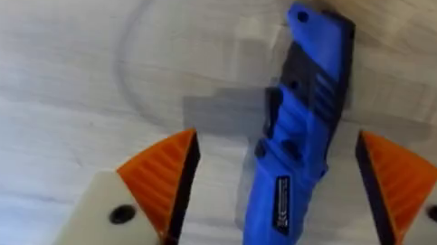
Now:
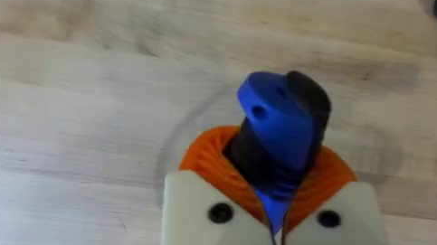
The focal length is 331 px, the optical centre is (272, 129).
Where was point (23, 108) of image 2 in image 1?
out of view
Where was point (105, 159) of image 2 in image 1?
[38, 70]
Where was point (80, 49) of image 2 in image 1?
out of view
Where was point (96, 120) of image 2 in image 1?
[13, 7]
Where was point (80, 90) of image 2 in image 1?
out of view
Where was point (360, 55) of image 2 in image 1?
out of view
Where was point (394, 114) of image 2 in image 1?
out of view
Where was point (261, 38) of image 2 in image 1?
out of view
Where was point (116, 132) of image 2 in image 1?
[48, 30]
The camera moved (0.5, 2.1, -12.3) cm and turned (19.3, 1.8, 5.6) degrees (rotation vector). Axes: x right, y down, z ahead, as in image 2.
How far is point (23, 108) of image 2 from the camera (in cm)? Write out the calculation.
Match in image 1: out of view, so can't triangulate
Depth ≈ 33.3 cm
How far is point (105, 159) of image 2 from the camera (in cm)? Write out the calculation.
Match in image 1: (38, 70)
Lens distortion: small
With the camera's turn undone = (38, 70) rotated by (-19.3, -1.8, -5.6) degrees = (21, 207)
Shift in x = 21 - 105 = -84 px
Pixels from centre = 21 - 272 = -251 px
Depth = (focal length * move right - pixels from centre * move ahead) / shift = (331 * 0.5 - (-251) * (-12.3)) / (-84) = (165.5 - 3087.3) / (-84) = -2921.8 / (-84) = 34.8 cm
